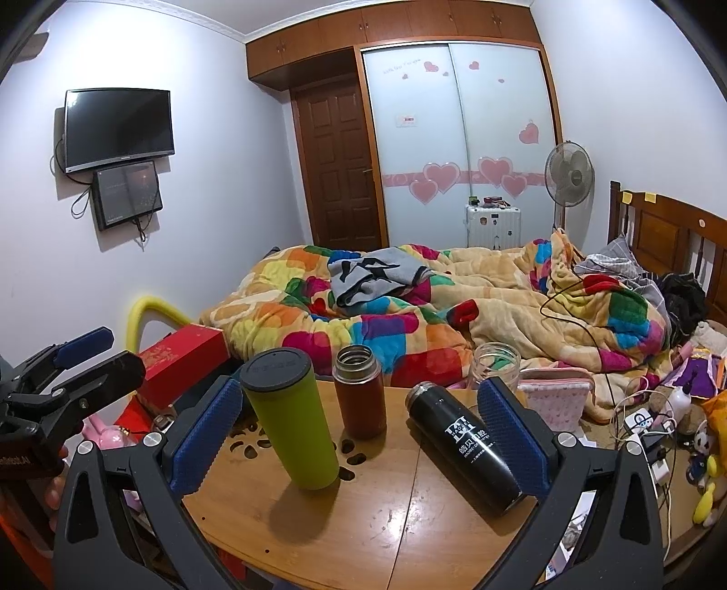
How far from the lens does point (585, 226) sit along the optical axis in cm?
143.6

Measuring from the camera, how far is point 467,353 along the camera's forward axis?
0.618 metres

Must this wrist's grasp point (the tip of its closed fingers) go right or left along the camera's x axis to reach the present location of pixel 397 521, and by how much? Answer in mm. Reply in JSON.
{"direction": "right", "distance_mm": 43}

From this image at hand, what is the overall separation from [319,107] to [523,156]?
2041mm

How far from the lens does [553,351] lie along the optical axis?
1.837 feet

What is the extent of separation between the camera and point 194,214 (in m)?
1.507

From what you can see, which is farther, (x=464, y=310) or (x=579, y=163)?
(x=579, y=163)

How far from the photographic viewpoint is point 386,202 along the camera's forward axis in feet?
7.115

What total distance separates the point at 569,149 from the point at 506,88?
783 mm

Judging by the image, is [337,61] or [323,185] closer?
[337,61]

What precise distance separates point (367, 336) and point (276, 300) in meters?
0.338

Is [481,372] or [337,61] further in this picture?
[337,61]

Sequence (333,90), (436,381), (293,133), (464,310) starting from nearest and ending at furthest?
1. (436,381)
2. (464,310)
3. (333,90)
4. (293,133)

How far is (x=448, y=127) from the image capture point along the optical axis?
1763 millimetres

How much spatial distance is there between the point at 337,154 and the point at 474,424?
2.873m

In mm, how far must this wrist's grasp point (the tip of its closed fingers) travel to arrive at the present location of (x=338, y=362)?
201

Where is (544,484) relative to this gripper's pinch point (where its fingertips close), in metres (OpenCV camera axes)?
(0.055, 0.018, -0.073)

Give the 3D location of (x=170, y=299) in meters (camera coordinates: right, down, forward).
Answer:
(-1.064, -0.012, 1.343)

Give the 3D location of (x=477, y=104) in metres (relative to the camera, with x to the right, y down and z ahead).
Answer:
(0.912, -1.498, 1.601)

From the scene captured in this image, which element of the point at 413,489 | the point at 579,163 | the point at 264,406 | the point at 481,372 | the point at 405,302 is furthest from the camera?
the point at 579,163

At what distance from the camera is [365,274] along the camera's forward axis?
91.3 centimetres

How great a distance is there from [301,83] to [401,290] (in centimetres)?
274.3

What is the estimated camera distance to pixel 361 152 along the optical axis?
2534 mm

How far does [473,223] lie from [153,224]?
1.906 meters

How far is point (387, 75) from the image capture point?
5.487 feet

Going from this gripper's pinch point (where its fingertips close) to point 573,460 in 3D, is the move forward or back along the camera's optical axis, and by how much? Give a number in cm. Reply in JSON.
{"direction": "back", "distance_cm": 7.5}

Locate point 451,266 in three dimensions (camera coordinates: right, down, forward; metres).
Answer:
(0.391, -0.145, 1.117)
